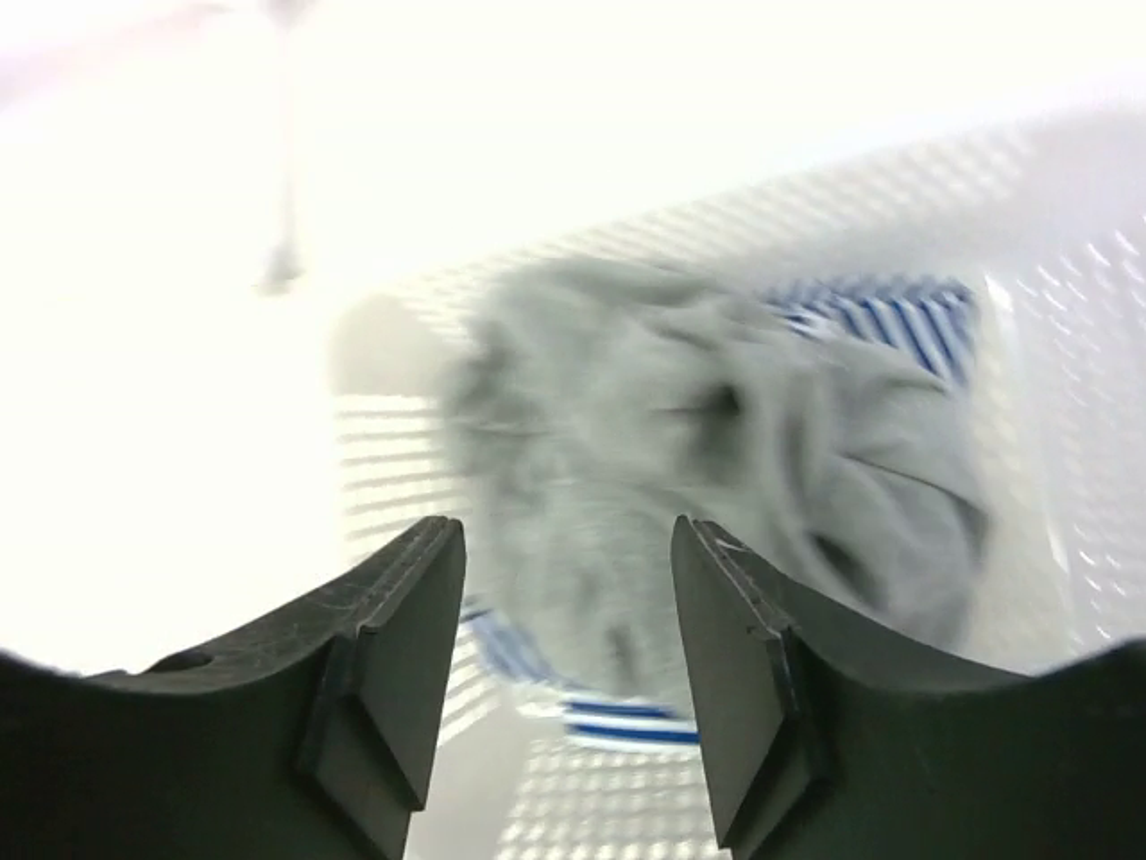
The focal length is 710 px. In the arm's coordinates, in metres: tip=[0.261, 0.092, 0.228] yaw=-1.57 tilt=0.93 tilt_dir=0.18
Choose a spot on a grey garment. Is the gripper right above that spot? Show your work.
Grey garment: pixel (627, 398)
Spot straight below the gripper: (632, 491)
Gap right in the image: about -0.001 m
Gap up in the image: about 0.034 m
Image right, in the arm's axes = (cos(yaw), sin(yaw)) = (cos(-1.57), sin(-1.57)) = (0.001, -1.000)
Image up, in the arm's axes = (-sin(yaw), cos(yaw)) = (1.000, 0.001)
Move = gap right * image right + gap up * image up = -0.001 * (0.001, -1.000) + 0.034 * (1.000, 0.001) = (0.034, 0.001) m
Target = tip + move = (0.261, 0.092) + (0.034, 0.001) = (0.295, 0.093) m
Distance to move = sqrt(0.034^2 + 0.001^2) = 0.034 m
Lined up (within 0.02 m)? 0.034 >= 0.02, so no
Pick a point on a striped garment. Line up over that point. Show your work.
Striped garment: pixel (914, 314)
Spot straight below the gripper: (632, 491)
Gap right in the image: about 0.117 m
Gap up in the image: about 0.078 m
Image right, in the arm's axes = (cos(yaw), sin(yaw)) = (cos(-1.57), sin(-1.57)) = (0.001, -1.000)
Image up, in the arm's axes = (-sin(yaw), cos(yaw)) = (1.000, 0.001)
Move = gap right * image right + gap up * image up = 0.117 * (0.001, -1.000) + 0.078 * (1.000, 0.001) = (0.078, -0.117) m
Target = tip + move = (0.261, 0.092) + (0.078, -0.117) = (0.339, -0.025) m
Distance to move = sqrt(0.078^2 + (-0.117)^2) = 0.141 m
Lined up before the move (within 0.02 m)? 0.141 >= 0.02, so no
